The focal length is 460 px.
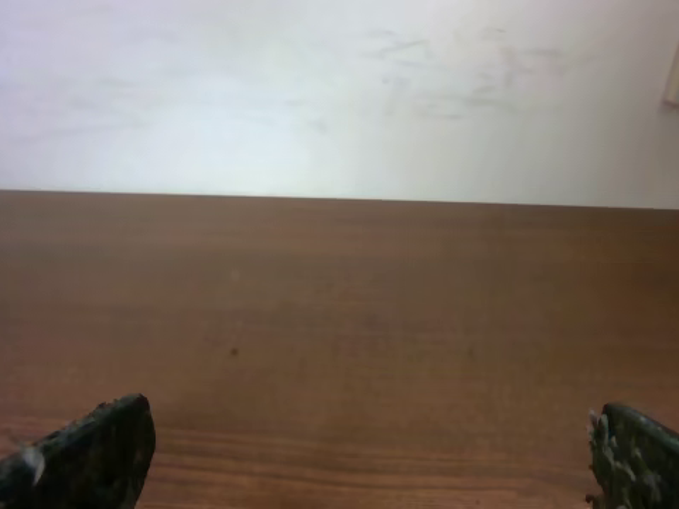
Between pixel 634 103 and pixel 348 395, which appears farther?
pixel 634 103

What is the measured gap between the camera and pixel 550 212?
0.579 metres

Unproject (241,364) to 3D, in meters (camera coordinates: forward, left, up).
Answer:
(0.356, 0.074, -0.083)

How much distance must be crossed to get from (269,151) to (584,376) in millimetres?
453

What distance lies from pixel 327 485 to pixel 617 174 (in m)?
0.538

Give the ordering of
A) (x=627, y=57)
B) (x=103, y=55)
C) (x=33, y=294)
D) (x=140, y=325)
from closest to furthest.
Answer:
(x=140, y=325), (x=33, y=294), (x=627, y=57), (x=103, y=55)

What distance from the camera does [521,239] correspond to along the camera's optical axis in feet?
1.701

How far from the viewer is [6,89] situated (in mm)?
607

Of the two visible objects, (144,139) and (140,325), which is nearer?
(140,325)

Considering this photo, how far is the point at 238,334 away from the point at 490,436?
0.211 m

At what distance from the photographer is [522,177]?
1.931 feet

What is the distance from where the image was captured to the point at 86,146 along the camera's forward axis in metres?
0.634

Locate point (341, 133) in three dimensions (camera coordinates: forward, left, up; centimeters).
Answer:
(58.8, -0.4, 15.4)

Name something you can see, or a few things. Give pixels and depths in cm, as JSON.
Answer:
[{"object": "pale wall", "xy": [352, 98], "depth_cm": 56.4}]

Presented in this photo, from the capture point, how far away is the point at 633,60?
0.505 meters

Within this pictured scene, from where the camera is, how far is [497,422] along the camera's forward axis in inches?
11.73

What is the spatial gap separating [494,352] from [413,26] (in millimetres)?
378

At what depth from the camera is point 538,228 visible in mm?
543
